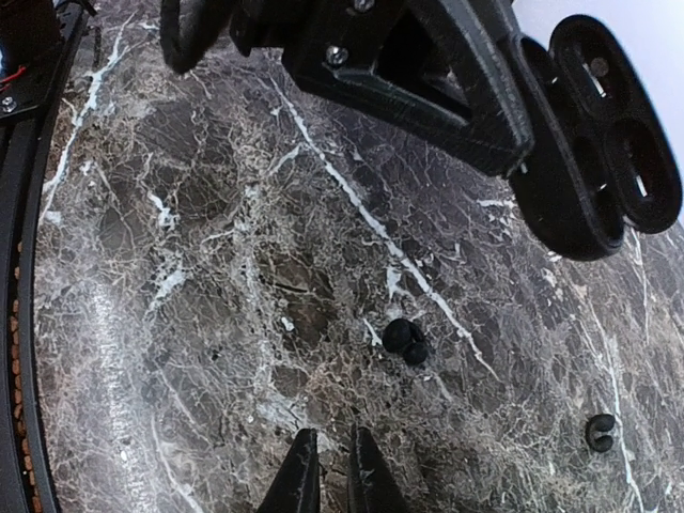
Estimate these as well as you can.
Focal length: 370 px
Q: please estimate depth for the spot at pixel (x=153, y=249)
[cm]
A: 18.5 centimeters
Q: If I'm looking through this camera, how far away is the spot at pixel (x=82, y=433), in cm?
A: 13.1 centimeters
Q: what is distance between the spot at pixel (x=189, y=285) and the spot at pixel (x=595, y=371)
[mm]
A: 274 millimeters
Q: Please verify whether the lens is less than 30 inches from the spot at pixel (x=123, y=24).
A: yes
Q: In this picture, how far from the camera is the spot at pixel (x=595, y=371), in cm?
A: 20.9 centimeters
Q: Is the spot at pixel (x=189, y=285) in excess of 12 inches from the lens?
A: no
